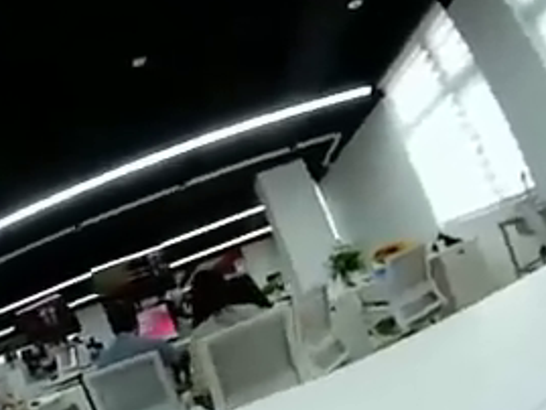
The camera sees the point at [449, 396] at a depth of 0.54 m.
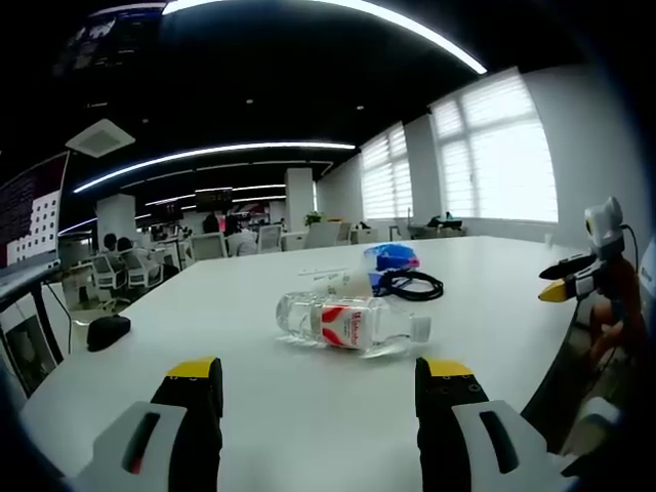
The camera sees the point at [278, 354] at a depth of 0.23 m.
